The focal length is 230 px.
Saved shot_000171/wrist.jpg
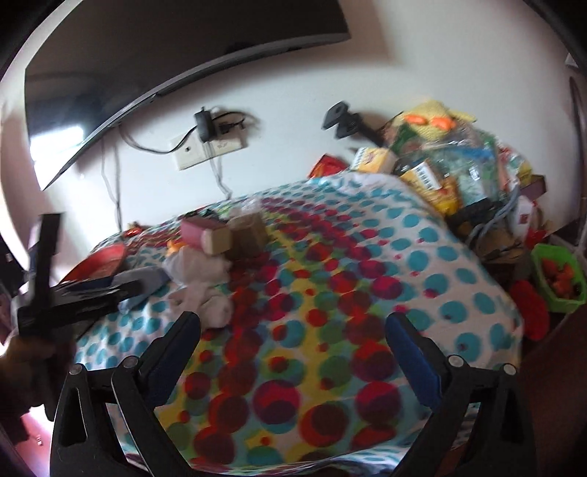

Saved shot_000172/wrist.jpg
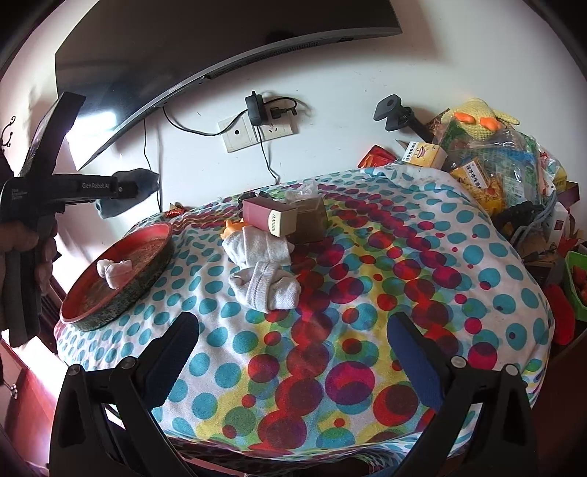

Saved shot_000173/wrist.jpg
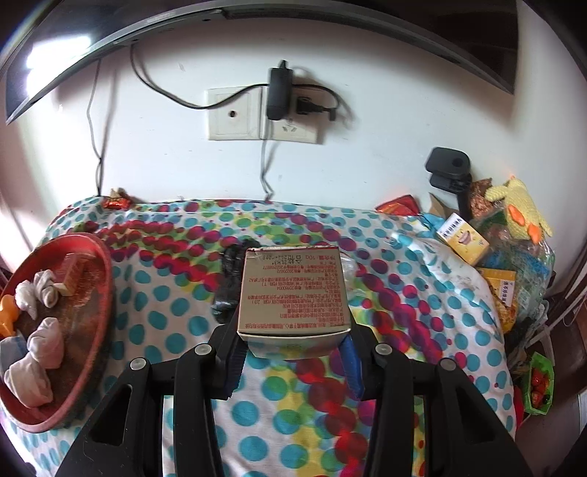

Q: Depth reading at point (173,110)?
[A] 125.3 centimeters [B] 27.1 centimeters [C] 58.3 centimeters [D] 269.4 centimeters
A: B
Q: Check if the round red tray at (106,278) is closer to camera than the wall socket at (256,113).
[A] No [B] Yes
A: B
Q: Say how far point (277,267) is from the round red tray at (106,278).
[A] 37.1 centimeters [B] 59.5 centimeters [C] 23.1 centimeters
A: C
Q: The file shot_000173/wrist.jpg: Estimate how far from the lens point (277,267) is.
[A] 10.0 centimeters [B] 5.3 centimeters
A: A
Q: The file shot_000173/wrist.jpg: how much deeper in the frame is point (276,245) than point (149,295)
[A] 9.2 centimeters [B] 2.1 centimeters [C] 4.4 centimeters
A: A
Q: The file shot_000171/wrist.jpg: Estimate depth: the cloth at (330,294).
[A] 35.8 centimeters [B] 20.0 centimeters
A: B
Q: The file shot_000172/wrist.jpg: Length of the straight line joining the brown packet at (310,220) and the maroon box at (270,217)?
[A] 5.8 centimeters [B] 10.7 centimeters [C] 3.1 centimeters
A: A
